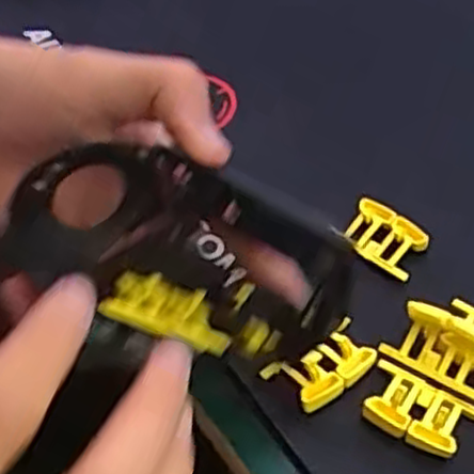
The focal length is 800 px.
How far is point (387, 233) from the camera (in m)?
0.35
